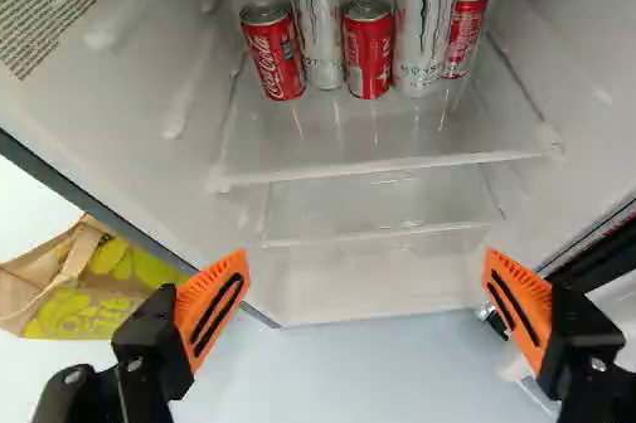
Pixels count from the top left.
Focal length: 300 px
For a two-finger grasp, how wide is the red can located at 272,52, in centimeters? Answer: About 4.7 cm, judging by the image.
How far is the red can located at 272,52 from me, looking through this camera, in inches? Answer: I'd say 13.5 in.
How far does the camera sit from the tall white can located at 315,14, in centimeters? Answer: Approximately 32.6 cm.
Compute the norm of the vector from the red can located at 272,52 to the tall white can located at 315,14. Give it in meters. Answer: They're about 0.063 m apart.
